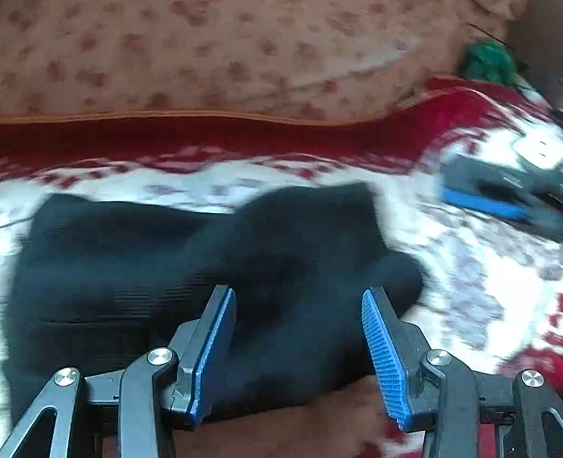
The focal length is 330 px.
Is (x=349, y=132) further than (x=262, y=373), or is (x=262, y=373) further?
(x=349, y=132)

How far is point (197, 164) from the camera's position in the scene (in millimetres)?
361

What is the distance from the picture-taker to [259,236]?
0.18m

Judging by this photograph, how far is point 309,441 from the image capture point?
17.2 centimetres

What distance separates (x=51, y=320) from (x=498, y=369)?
0.34m

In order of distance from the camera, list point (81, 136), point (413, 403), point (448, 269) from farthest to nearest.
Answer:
point (81, 136) → point (448, 269) → point (413, 403)

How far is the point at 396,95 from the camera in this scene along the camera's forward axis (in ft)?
1.74

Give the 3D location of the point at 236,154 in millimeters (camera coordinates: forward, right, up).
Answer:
(395, -55, 91)

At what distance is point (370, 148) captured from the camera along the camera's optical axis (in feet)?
1.65

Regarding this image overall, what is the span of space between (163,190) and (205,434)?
23.1cm

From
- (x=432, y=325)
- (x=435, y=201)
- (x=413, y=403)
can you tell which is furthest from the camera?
(x=435, y=201)

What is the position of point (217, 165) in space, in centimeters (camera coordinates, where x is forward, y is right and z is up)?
(35.8, -7.2, 7.0)

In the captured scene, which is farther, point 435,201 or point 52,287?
point 435,201

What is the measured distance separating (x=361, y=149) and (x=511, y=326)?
34.1cm

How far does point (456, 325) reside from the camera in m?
0.26

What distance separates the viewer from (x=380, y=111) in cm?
53.2

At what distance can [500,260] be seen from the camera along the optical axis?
35.3 centimetres

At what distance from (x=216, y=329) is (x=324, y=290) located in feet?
0.33

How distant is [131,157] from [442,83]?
21.34 inches

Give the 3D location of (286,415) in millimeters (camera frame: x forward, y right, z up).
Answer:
(181, 2, -116)

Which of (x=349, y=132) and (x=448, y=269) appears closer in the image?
(x=448, y=269)

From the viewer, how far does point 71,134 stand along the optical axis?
0.35 m

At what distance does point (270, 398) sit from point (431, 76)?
62.5 cm
